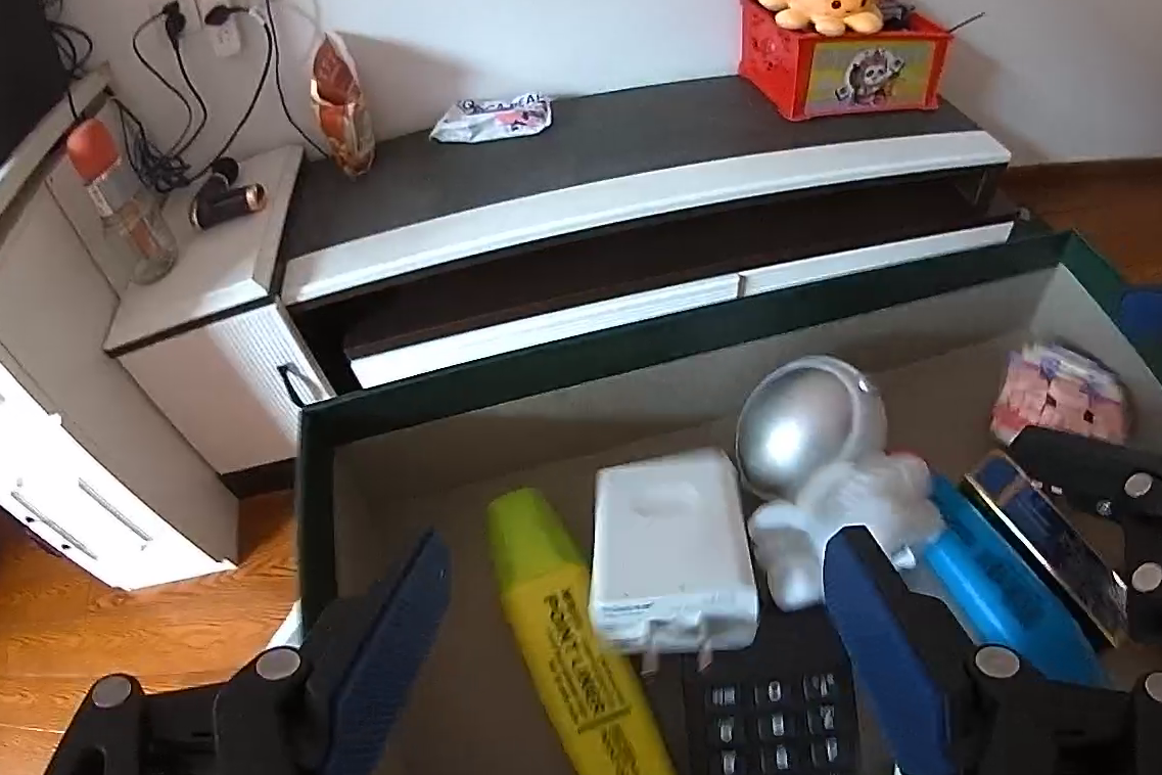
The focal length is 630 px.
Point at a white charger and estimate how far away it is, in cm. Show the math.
Position in the image: (671, 580)
Edges: (592, 577), (747, 549)
Apparent size = √((747 - 592)² + (577 - 549)²) = 158 px
True size ≈ 3.9 cm
Distance = focal length · true size / apparent size = 630 · 3.9 / 158 = 15.6 cm
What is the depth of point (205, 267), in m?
0.73
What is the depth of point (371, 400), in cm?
15.8
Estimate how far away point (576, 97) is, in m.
1.01
